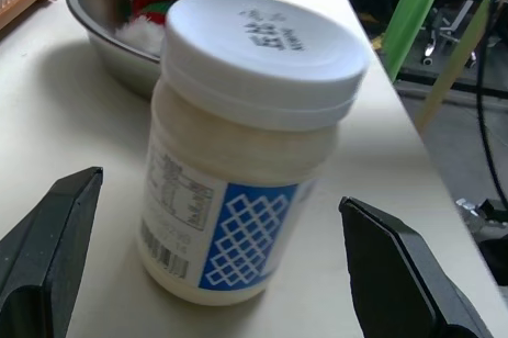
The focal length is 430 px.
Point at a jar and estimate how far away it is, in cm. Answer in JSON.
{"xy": [262, 74], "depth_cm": 11.8}
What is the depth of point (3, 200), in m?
0.21
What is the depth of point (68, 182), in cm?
9.5
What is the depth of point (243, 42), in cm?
13.0
